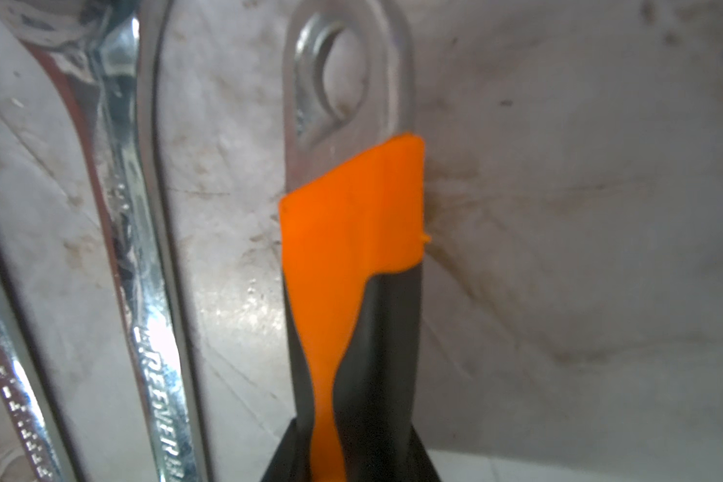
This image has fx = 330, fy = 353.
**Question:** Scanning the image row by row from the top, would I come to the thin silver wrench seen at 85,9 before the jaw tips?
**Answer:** Yes.

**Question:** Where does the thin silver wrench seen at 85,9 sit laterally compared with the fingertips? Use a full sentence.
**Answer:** The horizontal offset in the image from the tool tip to the thin silver wrench seen at 85,9 is 2.3 inches to the left.

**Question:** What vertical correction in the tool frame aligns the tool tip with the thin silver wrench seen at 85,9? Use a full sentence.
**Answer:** Measured in the wrist cam image, the thin silver wrench seen at 85,9's vertical distance from the end effector's aim line is 3.9 inches up.

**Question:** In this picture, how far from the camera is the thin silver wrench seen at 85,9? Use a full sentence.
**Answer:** The thin silver wrench seen at 85,9 has a depth from the camera of 2.7 inches.

